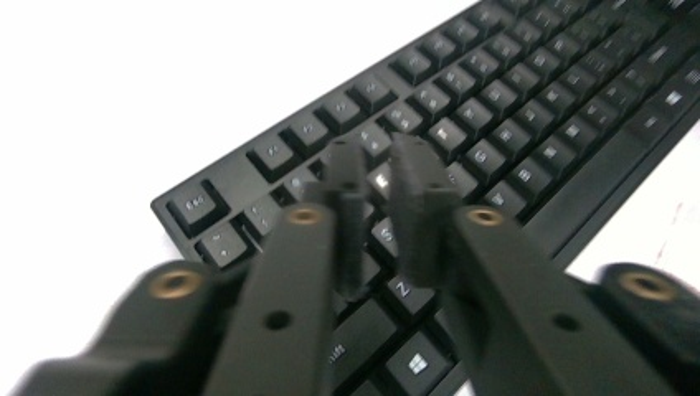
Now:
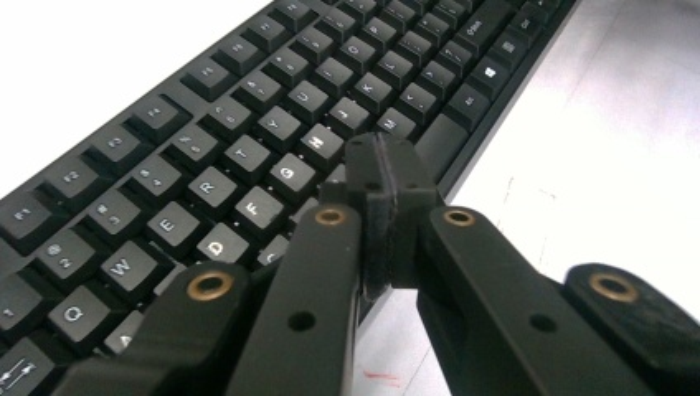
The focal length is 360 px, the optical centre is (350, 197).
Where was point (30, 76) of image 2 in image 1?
[258, 47]
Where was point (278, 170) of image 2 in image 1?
[474, 153]
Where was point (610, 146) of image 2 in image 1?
out of view
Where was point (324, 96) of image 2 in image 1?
[514, 97]
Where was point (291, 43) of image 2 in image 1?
[482, 47]
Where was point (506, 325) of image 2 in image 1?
on the gripper
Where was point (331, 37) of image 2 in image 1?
[517, 46]
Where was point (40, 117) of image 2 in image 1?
[265, 80]
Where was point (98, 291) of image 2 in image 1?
hidden
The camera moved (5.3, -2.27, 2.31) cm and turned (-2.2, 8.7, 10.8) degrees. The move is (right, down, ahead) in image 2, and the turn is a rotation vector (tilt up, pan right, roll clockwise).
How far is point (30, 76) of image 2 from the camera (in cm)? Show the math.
In image 1: (258, 47)
Lens distortion: small
Without the rotation = (258, 47) rotated by (2.2, -8.7, -10.8) degrees = (164, 48)
Parallax in x = 164 - 30 = 134 px
Pixels from centre = 164 - 350 = -186 px
Depth = (focal length × move right - pixels from centre × move ahead) / parallax = (360 × 5.3 - (-186) × 2.31) / 134 = (1908 - (-429.66)) / 134 = 2337.66 / 134 = 17.4 cm
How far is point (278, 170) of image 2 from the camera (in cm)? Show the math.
In image 1: (474, 153)
Lens distortion: small
Without the rotation = (474, 153) rotated by (2.2, -8.7, -10.8) degrees = (405, 124)
Parallax in x = 405 - 278 = 127 px
Pixels from centre = 405 - 350 = 55 px
Depth = (focal length × move right - pixels from centre × move ahead) / parallax = (360 × 5.3 - 55 × 2.31) / 127 = (1908 - 127.05) / 127 = 1780.95 / 127 = 14.0 cm
